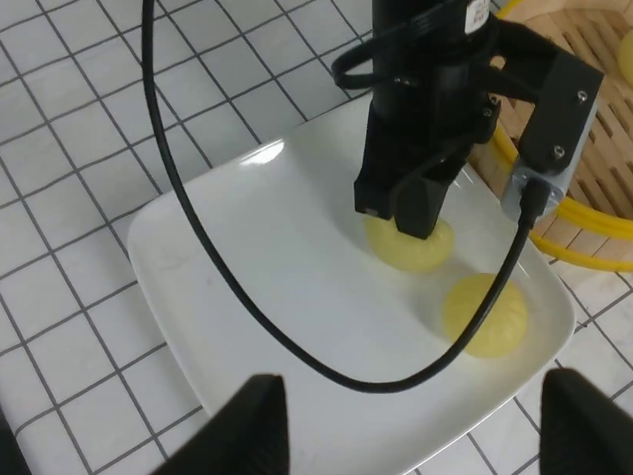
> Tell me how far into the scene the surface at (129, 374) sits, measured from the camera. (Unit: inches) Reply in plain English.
Depth: 18.2 inches.
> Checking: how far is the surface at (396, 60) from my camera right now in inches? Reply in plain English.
About 13.2 inches.
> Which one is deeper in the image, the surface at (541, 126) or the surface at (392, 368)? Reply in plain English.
It would be the surface at (392, 368).
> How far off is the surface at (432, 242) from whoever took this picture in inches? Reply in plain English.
About 18.0 inches.
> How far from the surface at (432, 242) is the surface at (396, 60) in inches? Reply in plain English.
approx 6.1 inches
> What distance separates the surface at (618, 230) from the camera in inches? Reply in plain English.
17.4 inches, roughly.
